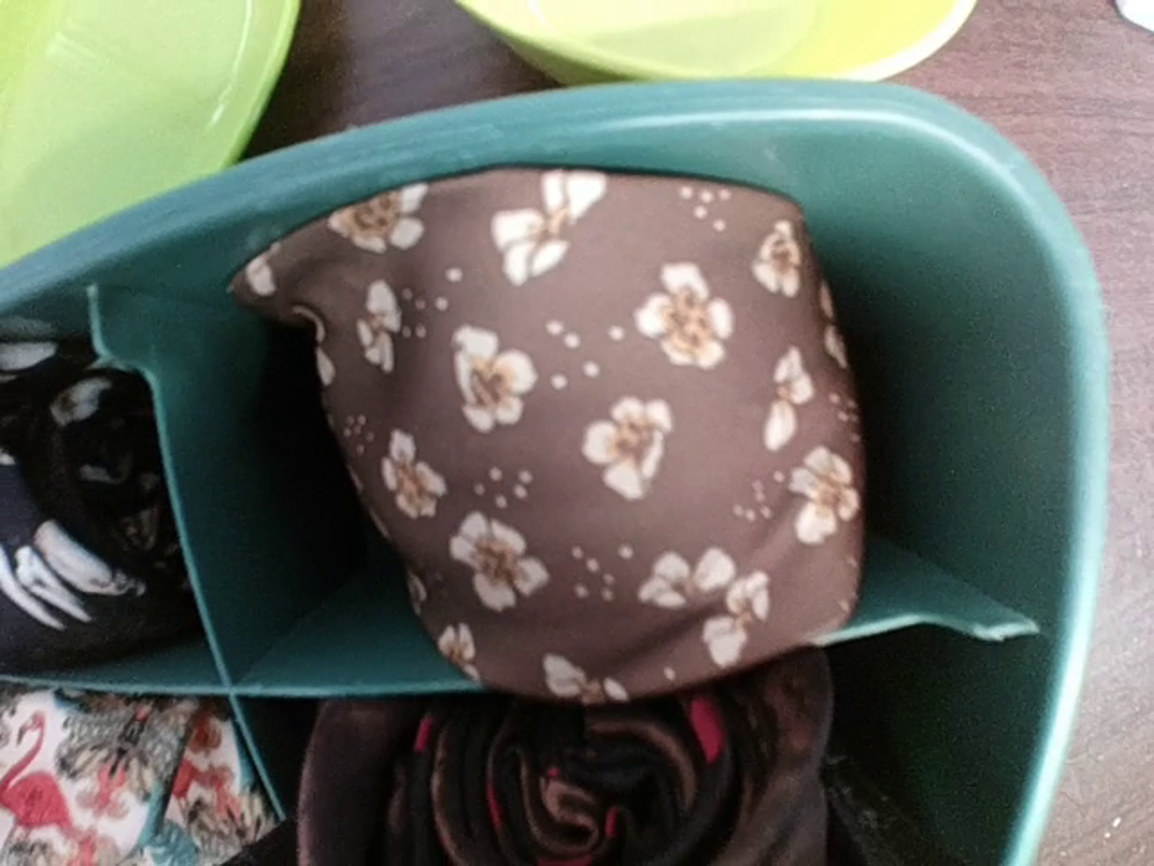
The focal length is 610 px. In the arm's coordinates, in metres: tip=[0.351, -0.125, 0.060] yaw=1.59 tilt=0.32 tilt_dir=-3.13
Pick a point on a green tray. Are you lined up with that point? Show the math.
Green tray: at (956, 257)
Spot straight below the gripper: (598, 765)
Gap right in the image ≈ 0.048 m
Gap up in the image ≈ 0.081 m
Image right, in the arm's axes = (cos(yaw), sin(yaw)) = (cos(1.59), sin(1.59)) = (-0.019, 1.000)
Image up, in the arm's axes = (-sin(yaw), cos(yaw)) = (-1.000, -0.019)
Move = gap right · image right + gap up · image up = 0.048 · (-0.019, 1.000) + 0.081 · (-1.000, -0.019) = (-0.082, 0.046) m
New position = tip + move = (0.351, -0.125) + (-0.082, 0.046) = (0.269, -0.079) m
Length of the move = √((-0.082)² + 0.046²) = 0.094 m
Lined up (within 0.02 m)? 0.094 ≥ 0.02, so no
